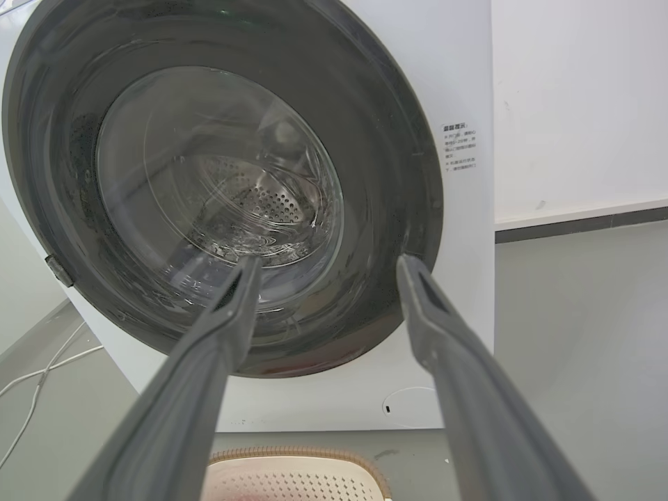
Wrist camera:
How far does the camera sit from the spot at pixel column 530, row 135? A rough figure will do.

Approximately 88 centimeters.

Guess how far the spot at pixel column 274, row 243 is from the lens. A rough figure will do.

Estimated at 48 centimeters.

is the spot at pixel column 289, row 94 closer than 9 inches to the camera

nope

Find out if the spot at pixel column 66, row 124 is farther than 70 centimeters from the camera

nope

